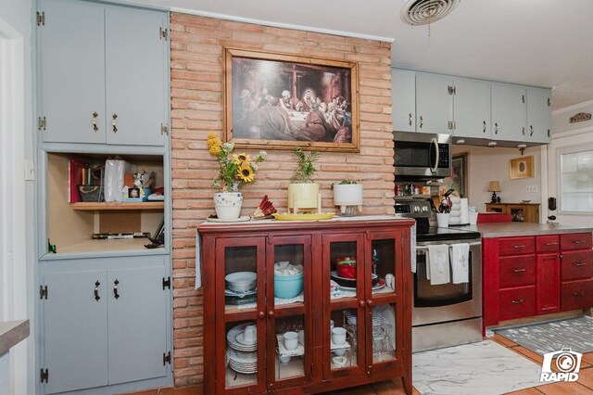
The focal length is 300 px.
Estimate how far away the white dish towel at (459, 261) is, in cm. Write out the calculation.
Edge pixels: (460, 243), (459, 283)
True size ≈ 34.4 cm
Size in the image = sqrt((460 - 459)^2 + (283 - 243)^2) = 40 px
Depth = focal length * true size / size in the image = 300 * 34.4 / 40 = 258.0 cm
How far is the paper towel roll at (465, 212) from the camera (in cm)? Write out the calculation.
Edge pixels: (464, 197), (465, 224)
True size ≈ 30.3 cm
Size in the image = sqrt((465 - 464)^2 + (224 - 197)^2) = 27 px
Depth = focal length * true size / size in the image = 300 * 30.3 / 27 = 336.7 cm
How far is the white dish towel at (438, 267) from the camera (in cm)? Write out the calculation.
Edge pixels: (437, 244), (439, 285)
True size ≈ 33.5 cm
Size in the image = sqrt((439 - 437)^2 + (285 - 244)^2) = 41 px
Depth = focal length * true size / size in the image = 300 * 33.5 / 41 = 245.1 cm
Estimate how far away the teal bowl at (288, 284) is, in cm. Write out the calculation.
Edge pixels: (274, 286), (303, 286)
True size ≈ 17.7 cm
Size in the image = 303 - 274 = 29 px
Depth = focal length * true size / size in the image = 300 * 17.7 / 29 = 183.1 cm
